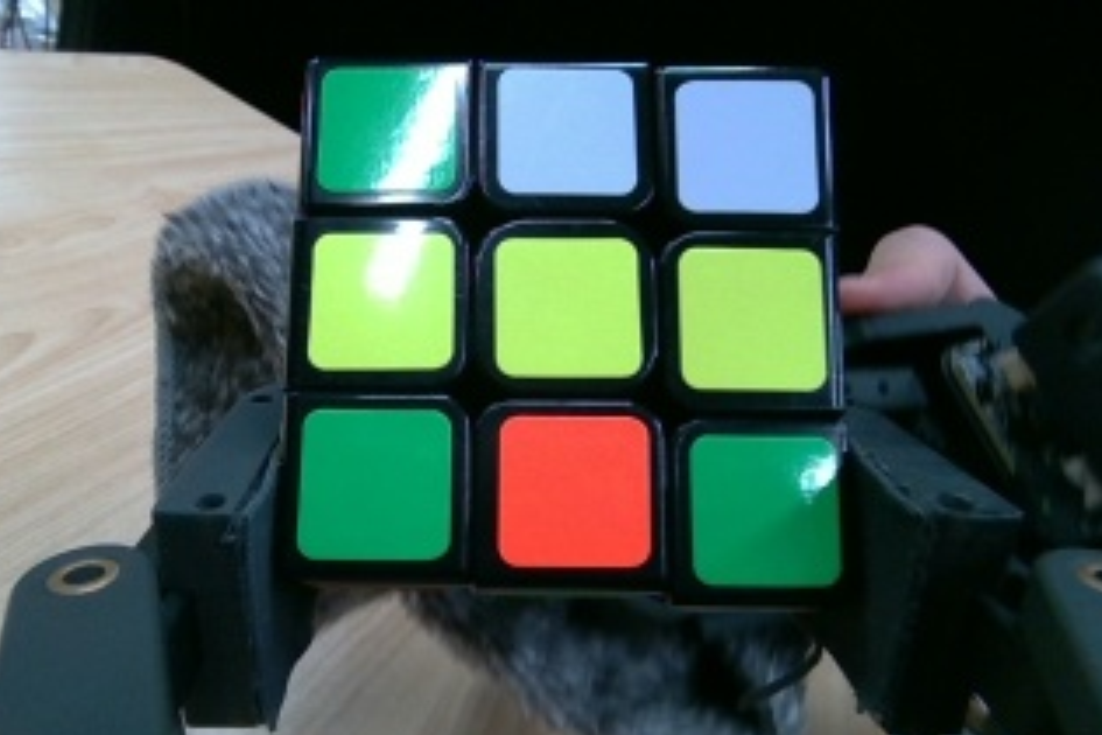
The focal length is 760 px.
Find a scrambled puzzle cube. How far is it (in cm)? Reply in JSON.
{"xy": [564, 358], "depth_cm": 8.4}
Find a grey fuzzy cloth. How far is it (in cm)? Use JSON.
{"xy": [659, 680], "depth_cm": 15.6}
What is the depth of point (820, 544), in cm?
8.0
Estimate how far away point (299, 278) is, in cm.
8.6
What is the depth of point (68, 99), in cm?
45.2
